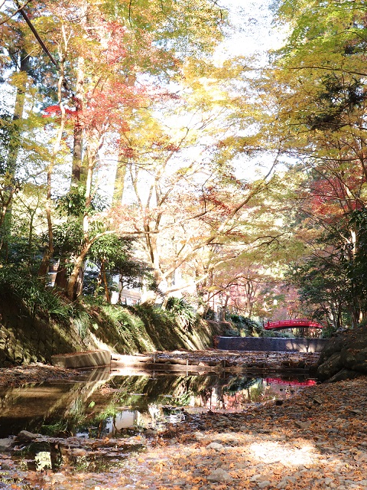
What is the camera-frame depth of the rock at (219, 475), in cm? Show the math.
Edge pixels: (207, 477), (231, 478)
True size across the view: about 13.8 cm
Size in the image = sqrt((231 - 207)^2 + (478 - 477)^2) = 24 px
Focal length: about 450 px
Distance = focal length * true size / size in the image = 450 * 13.8 / 24 = 258.8 cm
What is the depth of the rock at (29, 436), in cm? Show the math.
Edge pixels: (16, 435), (38, 435)
True size across the view: about 16.8 cm
Size in the image = 38 - 16 = 22 px
Distance = focal length * true size / size in the image = 450 * 16.8 / 22 = 343.6 cm
